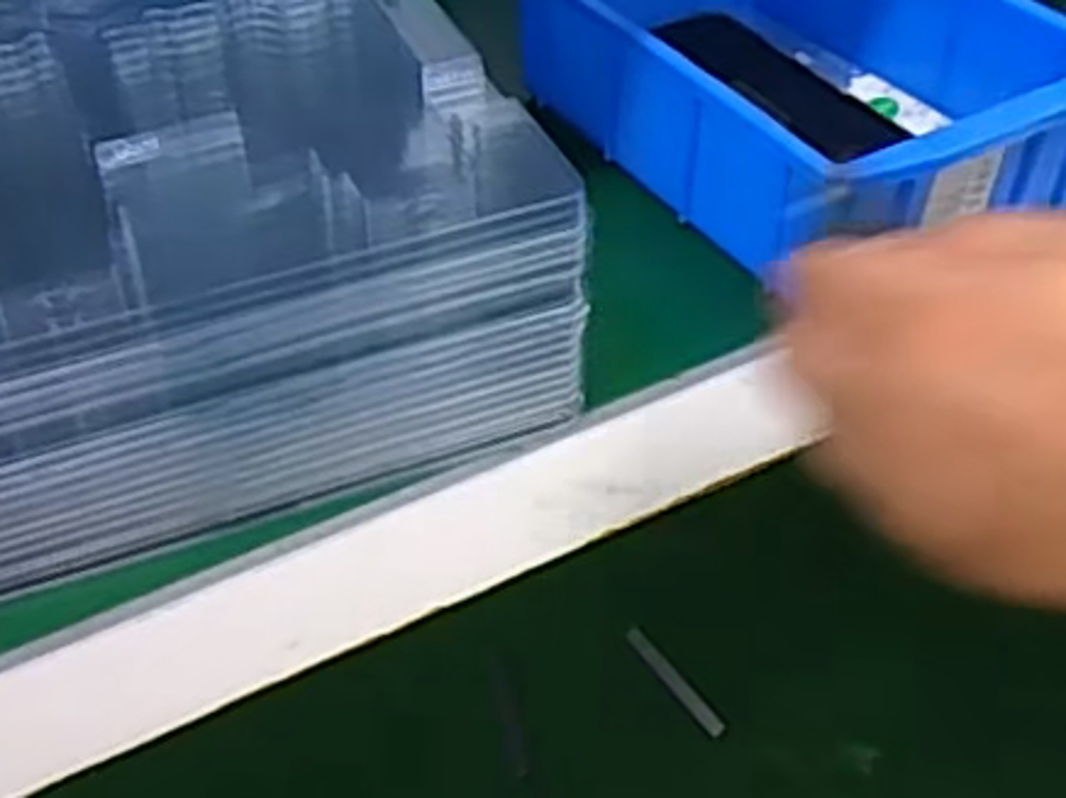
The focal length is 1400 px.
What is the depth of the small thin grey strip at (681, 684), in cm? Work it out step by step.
Endpoints: (627, 631), (723, 737)
Physical span ≈ 3.6 cm
Span in pixels = √((723 - 627)² + (737 - 631)²) = 143 px
Distance = focal length × physical span / span in pixels = 1400 × 3.6 / 143 = 35.2 cm
